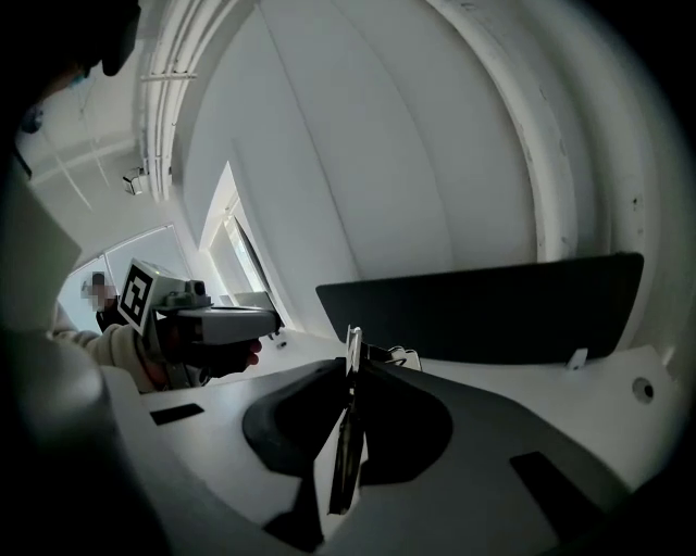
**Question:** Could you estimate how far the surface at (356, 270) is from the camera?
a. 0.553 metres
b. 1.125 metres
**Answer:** a.

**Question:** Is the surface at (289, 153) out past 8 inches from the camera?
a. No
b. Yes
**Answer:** b.

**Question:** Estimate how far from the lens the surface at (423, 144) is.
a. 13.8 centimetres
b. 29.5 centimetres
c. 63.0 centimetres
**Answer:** b.

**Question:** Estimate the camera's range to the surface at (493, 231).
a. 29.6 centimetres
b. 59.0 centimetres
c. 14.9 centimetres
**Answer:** a.

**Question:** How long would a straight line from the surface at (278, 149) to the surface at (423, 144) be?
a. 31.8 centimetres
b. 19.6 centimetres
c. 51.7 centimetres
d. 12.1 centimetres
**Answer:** c.

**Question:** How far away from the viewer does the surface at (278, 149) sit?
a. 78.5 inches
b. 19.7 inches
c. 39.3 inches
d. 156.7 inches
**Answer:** b.

